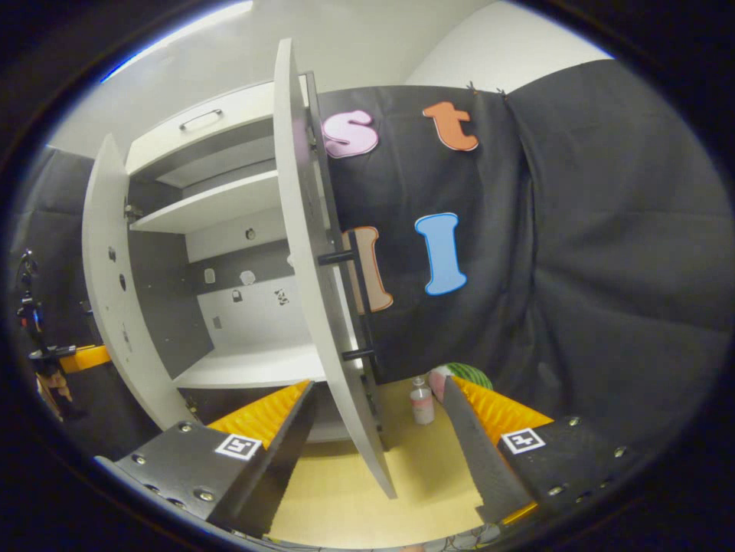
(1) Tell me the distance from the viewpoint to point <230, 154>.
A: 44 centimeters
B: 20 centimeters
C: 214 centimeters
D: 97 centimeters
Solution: A
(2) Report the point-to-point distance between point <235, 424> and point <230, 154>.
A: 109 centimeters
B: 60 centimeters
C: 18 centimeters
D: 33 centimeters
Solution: B
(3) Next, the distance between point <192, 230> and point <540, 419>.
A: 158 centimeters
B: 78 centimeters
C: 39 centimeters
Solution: B
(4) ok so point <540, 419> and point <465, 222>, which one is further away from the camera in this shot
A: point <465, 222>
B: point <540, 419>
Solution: A
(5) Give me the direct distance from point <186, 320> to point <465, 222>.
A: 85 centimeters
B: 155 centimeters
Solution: A
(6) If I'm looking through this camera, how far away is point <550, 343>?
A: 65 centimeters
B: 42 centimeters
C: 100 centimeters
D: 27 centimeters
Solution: A
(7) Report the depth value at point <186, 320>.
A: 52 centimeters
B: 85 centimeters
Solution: A
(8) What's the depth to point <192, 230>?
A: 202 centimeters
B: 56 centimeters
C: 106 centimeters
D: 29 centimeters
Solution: B
